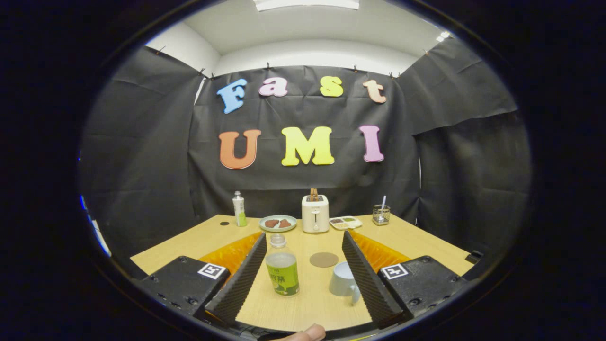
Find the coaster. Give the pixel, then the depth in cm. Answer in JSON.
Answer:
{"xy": [324, 259], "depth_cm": 40.6}

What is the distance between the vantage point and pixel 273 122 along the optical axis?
98.5 centimetres

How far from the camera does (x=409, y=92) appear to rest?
35.26 inches

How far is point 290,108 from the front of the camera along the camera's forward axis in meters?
0.997

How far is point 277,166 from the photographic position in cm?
95.0

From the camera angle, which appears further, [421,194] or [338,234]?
[421,194]

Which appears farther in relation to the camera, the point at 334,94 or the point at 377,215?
the point at 334,94

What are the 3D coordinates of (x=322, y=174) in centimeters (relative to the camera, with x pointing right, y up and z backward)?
(9.3, -0.6, -96.3)

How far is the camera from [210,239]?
1.602 feet

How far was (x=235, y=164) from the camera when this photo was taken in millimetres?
922

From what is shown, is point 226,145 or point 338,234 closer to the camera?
point 338,234

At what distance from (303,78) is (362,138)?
2.398ft

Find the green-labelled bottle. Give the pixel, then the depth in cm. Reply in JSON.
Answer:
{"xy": [282, 267], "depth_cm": 20.9}

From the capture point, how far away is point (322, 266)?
0.367 metres

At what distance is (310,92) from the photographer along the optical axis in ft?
3.295

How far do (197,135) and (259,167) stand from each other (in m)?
0.576

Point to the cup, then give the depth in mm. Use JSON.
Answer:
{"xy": [343, 280], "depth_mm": 222}

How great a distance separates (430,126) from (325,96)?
0.830 m

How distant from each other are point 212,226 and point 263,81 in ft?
4.110

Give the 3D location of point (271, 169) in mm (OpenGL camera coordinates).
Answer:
(-228, 28, -944)

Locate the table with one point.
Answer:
(293,312)
